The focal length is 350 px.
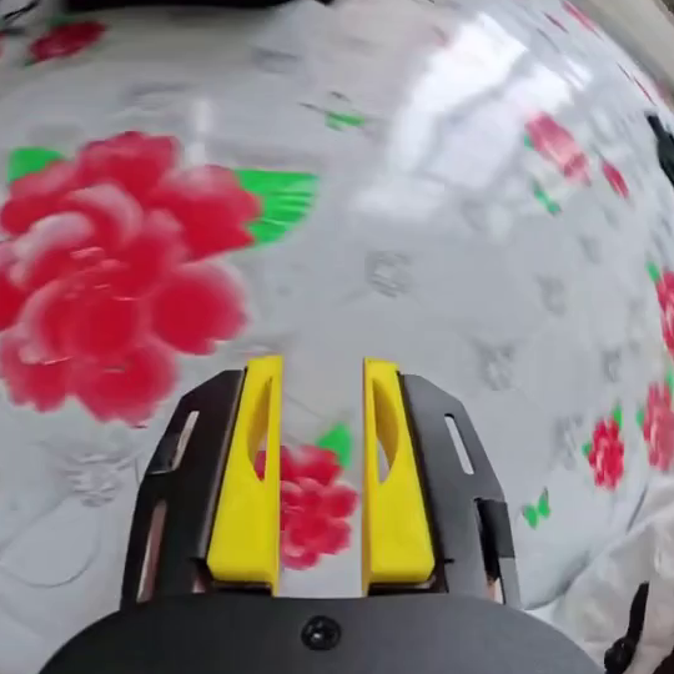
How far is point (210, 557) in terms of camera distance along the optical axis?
58 mm

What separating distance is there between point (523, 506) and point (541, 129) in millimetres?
432

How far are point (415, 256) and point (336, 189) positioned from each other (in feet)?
0.23

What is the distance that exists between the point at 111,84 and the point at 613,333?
52.0cm

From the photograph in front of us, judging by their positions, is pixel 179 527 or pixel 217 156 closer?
pixel 179 527

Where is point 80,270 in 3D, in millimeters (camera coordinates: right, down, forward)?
(-147, -41, 169)

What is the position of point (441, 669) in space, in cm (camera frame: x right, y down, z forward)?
(1.7, 5.0, 3.7)

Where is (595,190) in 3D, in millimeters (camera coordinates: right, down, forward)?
(346, -202, 378)

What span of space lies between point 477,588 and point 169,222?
0.22 metres

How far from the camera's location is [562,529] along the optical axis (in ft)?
0.76

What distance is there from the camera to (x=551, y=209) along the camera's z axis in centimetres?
31.9

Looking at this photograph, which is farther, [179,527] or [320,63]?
[320,63]

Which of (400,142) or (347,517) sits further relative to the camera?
(400,142)

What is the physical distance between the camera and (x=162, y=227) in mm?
189

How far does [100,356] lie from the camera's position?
165mm

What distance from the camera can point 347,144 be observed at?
24.7cm

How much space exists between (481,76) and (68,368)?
0.51 m

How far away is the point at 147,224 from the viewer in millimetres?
187

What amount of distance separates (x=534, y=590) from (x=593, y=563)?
0.09 meters

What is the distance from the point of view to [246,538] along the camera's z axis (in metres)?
0.06

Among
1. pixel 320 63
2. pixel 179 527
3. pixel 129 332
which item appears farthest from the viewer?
pixel 320 63

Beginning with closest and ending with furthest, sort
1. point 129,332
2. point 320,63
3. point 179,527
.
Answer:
point 179,527 < point 129,332 < point 320,63

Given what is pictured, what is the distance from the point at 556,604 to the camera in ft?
0.70
